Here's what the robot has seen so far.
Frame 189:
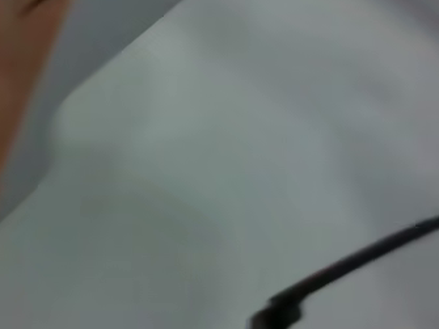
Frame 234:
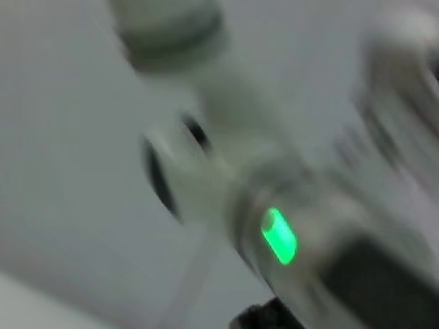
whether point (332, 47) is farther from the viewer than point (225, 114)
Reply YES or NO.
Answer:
YES
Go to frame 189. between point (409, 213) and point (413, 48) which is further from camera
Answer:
point (413, 48)
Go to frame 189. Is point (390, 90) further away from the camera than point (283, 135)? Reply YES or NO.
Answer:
YES
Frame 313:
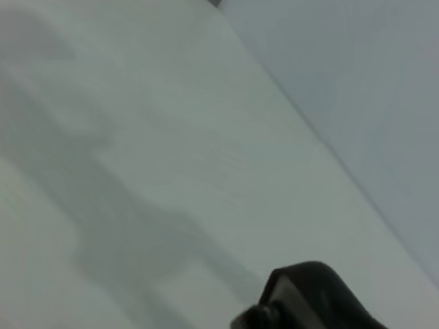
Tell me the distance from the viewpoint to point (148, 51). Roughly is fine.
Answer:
around 0.67 meters
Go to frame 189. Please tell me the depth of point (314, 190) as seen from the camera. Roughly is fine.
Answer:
around 0.58 meters
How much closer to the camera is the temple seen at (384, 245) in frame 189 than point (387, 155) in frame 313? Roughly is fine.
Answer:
0.12 meters
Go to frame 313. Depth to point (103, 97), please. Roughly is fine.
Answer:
around 0.54 meters
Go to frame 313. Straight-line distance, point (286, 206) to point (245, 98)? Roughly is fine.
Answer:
around 0.17 meters
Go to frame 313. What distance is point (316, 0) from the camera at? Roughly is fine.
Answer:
around 0.78 meters
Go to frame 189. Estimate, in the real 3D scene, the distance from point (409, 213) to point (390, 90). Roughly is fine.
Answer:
around 0.16 meters
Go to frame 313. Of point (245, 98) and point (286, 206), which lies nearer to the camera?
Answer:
point (286, 206)
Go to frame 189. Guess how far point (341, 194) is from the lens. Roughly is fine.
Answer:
around 0.59 meters
